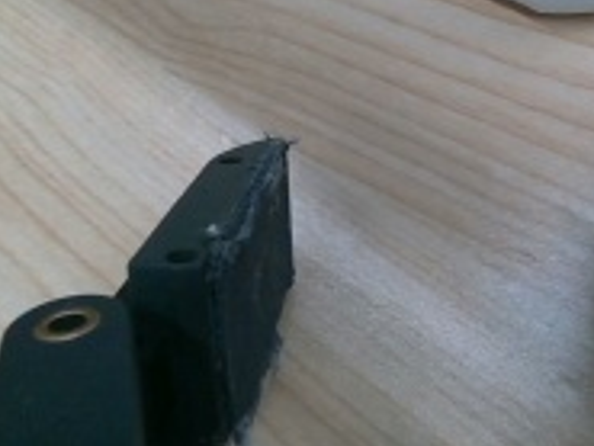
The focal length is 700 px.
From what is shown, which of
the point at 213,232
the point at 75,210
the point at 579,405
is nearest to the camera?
the point at 213,232

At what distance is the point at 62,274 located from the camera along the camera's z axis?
115 mm

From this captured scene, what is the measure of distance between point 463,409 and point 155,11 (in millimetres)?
92

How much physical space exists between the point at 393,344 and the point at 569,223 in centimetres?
3.5

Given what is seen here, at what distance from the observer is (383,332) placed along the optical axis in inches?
4.11

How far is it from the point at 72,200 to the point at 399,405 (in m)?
0.062

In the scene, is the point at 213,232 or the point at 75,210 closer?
the point at 213,232

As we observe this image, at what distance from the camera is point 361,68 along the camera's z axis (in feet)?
0.411

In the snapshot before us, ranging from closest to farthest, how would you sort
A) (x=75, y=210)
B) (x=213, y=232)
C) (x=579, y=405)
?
1. (x=213, y=232)
2. (x=579, y=405)
3. (x=75, y=210)

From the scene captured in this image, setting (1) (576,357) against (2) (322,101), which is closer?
(1) (576,357)

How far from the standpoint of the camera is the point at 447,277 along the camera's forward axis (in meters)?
0.107

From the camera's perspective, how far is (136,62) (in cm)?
13.2

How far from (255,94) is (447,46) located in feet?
0.119

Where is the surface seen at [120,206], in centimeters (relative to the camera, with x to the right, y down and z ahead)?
(-2.8, -0.3, 11.9)

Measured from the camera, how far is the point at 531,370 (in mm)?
99

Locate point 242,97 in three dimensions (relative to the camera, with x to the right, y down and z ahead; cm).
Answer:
(-0.9, -2.2, 12.6)

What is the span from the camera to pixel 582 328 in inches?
3.94

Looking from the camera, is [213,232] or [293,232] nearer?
[213,232]

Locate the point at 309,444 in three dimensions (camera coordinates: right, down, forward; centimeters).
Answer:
(0.2, 3.0, 9.9)

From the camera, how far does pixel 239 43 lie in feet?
0.429

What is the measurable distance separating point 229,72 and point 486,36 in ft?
0.157

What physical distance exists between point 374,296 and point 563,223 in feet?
0.108

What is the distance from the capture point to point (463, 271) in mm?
107
